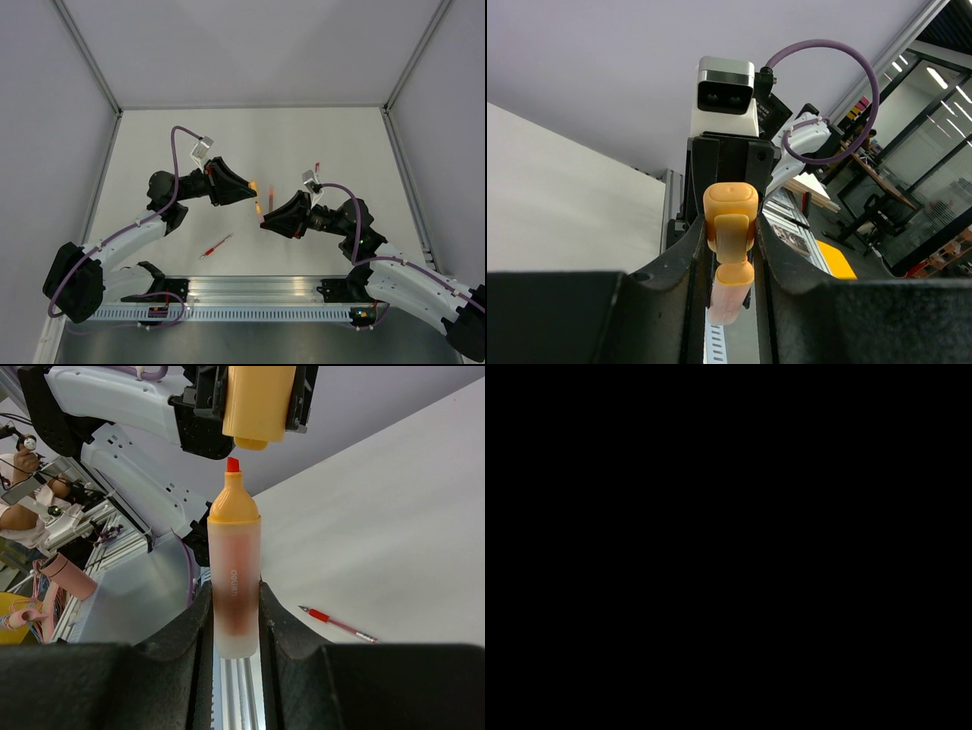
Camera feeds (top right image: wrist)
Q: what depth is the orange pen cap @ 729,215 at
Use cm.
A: About 12.7 centimetres
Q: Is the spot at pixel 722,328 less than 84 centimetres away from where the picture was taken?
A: Yep
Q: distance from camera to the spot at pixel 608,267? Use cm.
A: About 48.3 centimetres
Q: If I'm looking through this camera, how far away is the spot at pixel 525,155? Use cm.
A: About 55.2 centimetres
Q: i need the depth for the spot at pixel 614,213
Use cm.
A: About 58.2 centimetres
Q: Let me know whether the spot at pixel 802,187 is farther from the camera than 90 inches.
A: Nope
